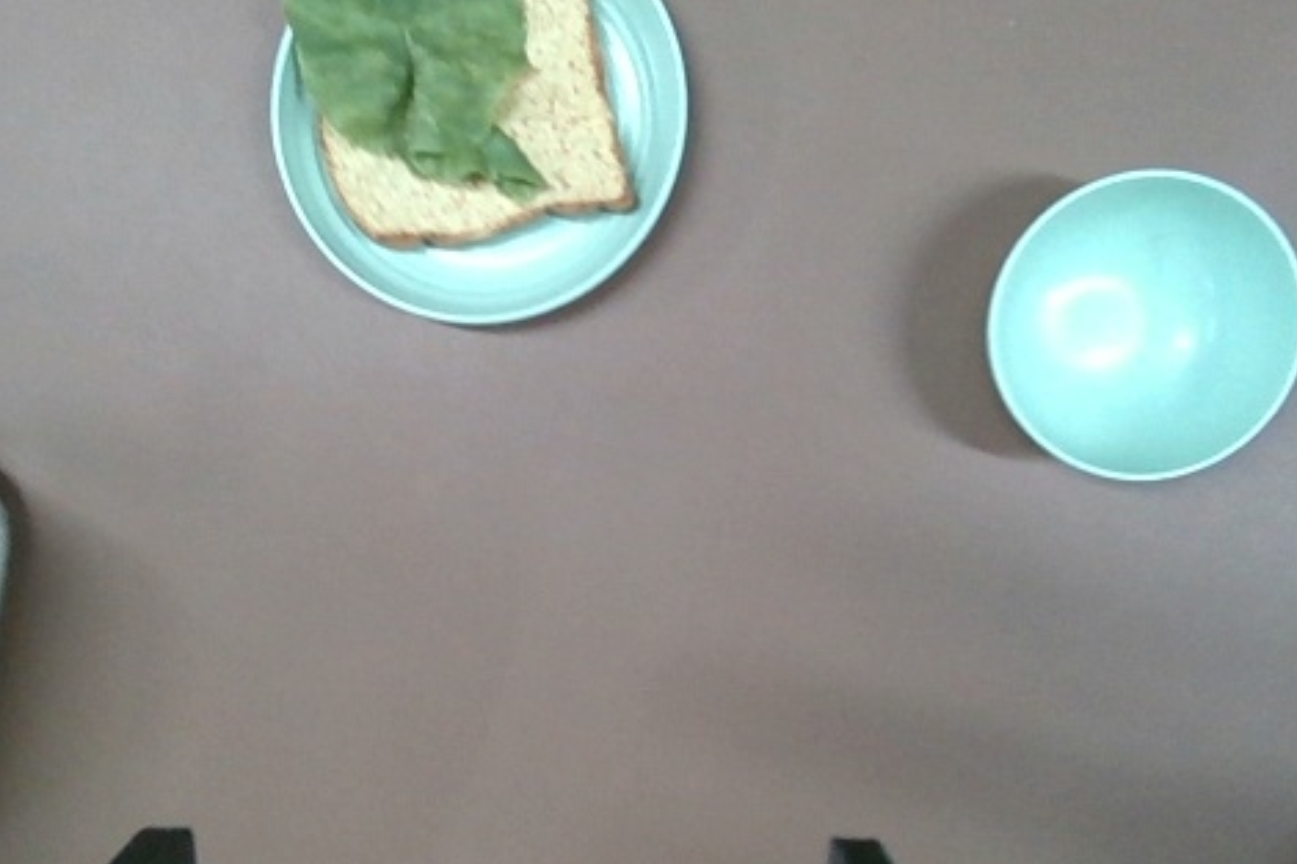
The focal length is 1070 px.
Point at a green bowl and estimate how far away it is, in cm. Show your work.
Location: (1152, 302)
Endpoints: (1041, 217), (1255, 432)
Span in pixels = √((1255 − 1041)² + (432 − 217)²) = 303 px
Physical span ≈ 13.5 cm
Distance from the camera = focal length × physical span / span in pixels = 1070 × 13.5 / 303 = 47.7 cm
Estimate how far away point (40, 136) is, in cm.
54.8
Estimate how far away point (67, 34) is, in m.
0.541
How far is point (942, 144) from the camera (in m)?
0.514
